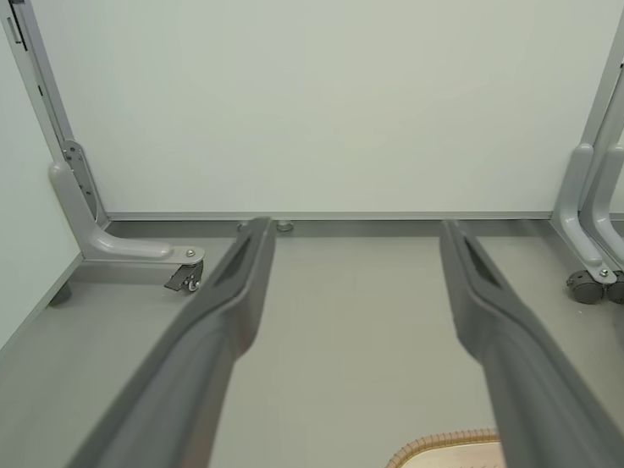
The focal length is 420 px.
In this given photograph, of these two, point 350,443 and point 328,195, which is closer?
point 350,443

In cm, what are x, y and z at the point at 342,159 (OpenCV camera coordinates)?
(6.0, -14.3, 78.3)

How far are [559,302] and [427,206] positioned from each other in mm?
303

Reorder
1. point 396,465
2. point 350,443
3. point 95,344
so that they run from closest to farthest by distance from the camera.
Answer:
point 396,465 < point 350,443 < point 95,344

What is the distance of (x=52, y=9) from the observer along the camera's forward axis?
0.64 m

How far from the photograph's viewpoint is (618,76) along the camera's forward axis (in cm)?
67.1

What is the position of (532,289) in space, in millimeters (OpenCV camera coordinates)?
(423, 107, 766)

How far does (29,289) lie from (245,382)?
35.0 centimetres

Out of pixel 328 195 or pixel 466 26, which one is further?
pixel 328 195

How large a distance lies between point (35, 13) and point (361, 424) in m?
0.79

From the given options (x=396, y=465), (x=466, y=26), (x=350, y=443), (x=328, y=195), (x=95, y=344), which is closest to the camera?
(x=396, y=465)

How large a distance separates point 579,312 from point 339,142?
53.4 cm

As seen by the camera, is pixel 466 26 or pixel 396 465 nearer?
pixel 396 465

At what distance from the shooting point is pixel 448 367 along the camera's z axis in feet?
2.11

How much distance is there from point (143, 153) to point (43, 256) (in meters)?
0.24

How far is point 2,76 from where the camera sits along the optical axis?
55.7cm

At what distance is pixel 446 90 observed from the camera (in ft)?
2.29

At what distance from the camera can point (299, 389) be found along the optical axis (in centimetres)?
63.3

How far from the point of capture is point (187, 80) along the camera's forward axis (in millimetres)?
704

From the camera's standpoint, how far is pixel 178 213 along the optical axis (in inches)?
34.18

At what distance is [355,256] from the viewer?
2.838ft

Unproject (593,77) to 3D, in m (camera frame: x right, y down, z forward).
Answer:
(0.497, -0.276, 0.672)

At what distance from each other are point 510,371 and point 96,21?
30.66 inches
